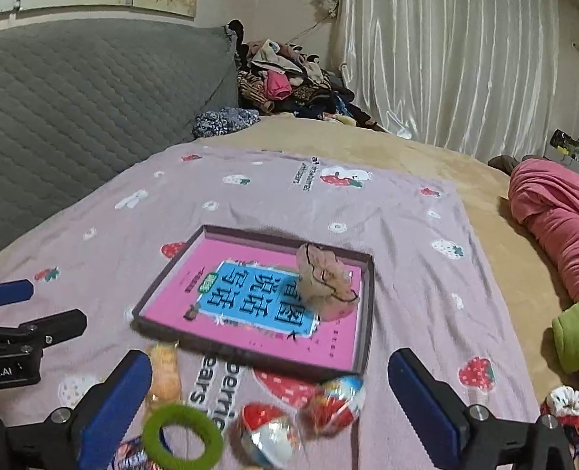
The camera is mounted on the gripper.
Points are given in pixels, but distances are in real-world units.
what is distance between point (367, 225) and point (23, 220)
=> 822 mm.
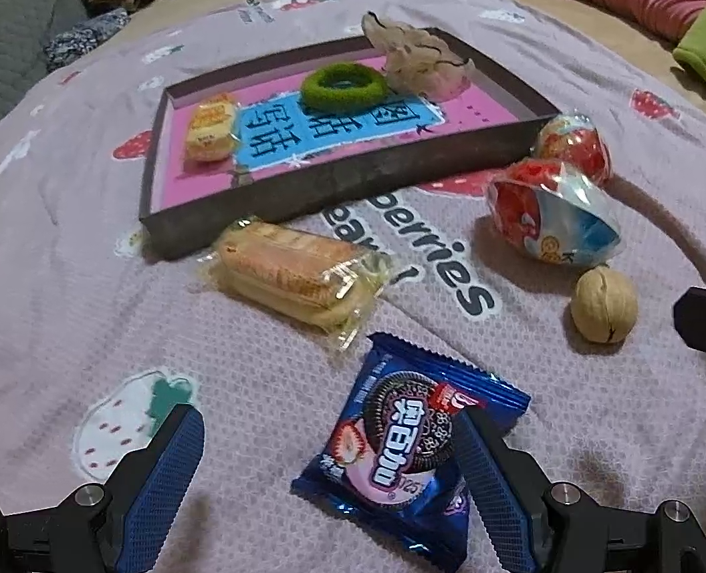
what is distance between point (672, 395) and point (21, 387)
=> 340 mm.
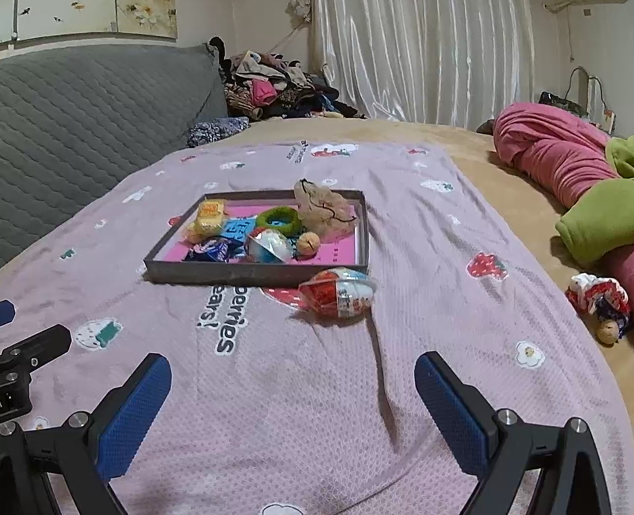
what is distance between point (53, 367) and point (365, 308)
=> 361 mm.
